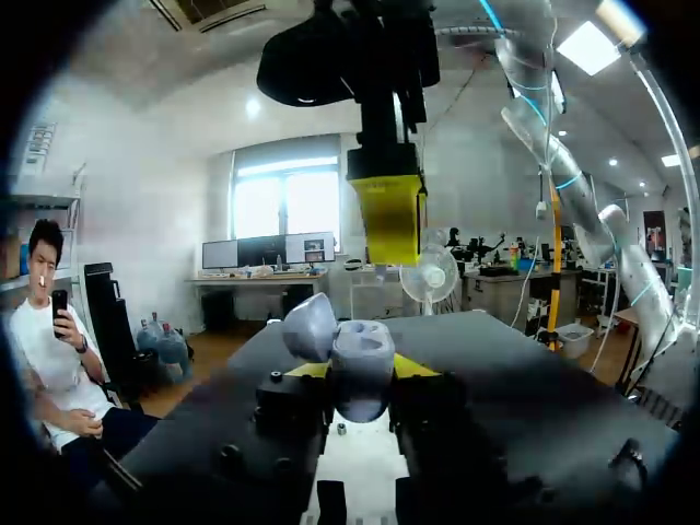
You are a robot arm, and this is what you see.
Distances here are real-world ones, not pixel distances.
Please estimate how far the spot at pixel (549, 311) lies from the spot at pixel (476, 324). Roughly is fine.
4 feet
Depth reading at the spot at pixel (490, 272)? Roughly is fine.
5 feet
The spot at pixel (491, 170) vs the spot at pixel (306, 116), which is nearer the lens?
the spot at pixel (306, 116)
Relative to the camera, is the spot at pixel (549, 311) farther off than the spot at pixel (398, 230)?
yes
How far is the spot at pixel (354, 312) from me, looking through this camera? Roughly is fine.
8 feet
